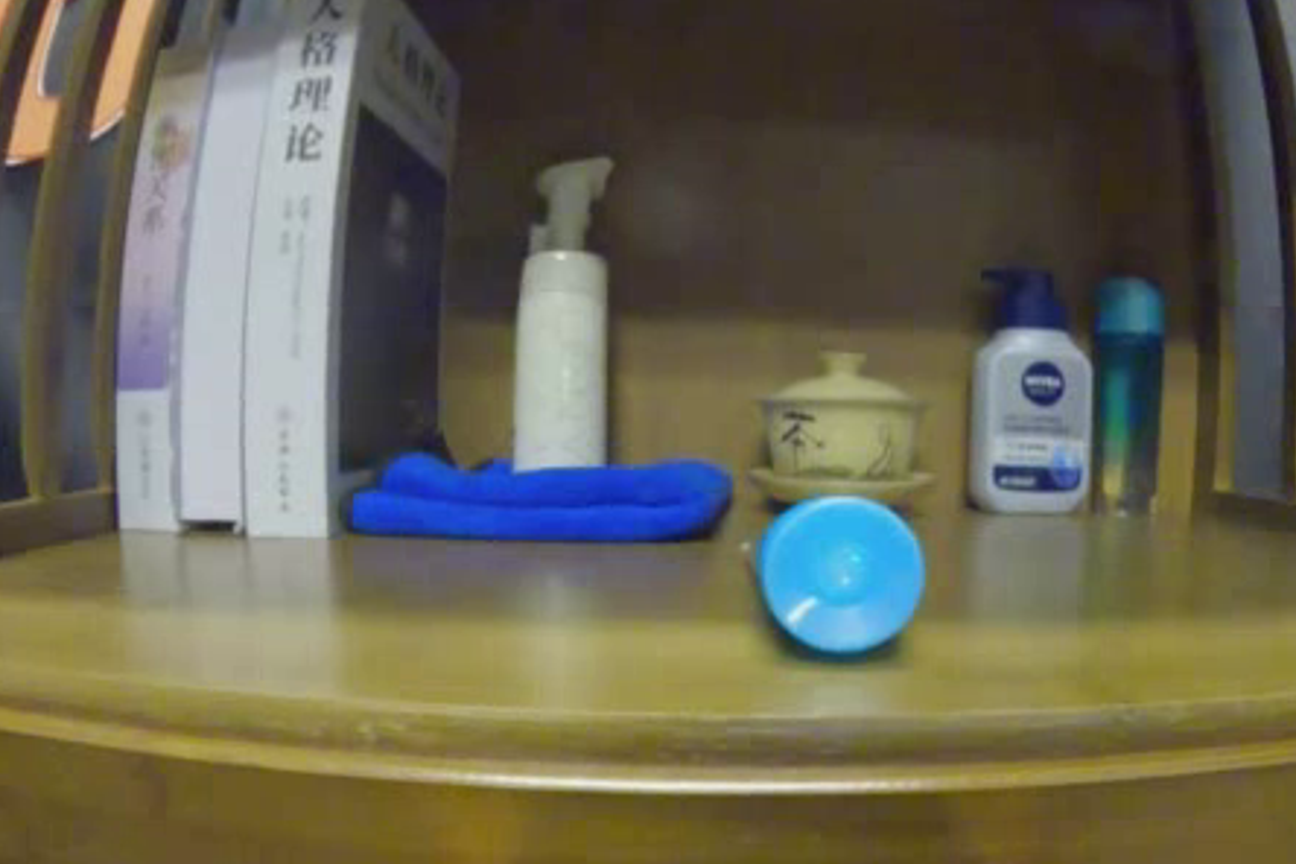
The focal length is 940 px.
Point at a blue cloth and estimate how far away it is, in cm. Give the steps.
Position in the image: (564, 497)
Opposite edges: (360, 493), (725, 504)
Span in the image = √((725 - 360)² + (504 - 493)²) = 365 px
Actual span ≈ 14.6 cm
Distance = focal length × actual span / span in the image = 940 × 14.6 / 365 = 37.6 cm
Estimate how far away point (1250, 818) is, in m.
0.14
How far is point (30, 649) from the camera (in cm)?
16.0
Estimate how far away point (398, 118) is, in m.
0.37
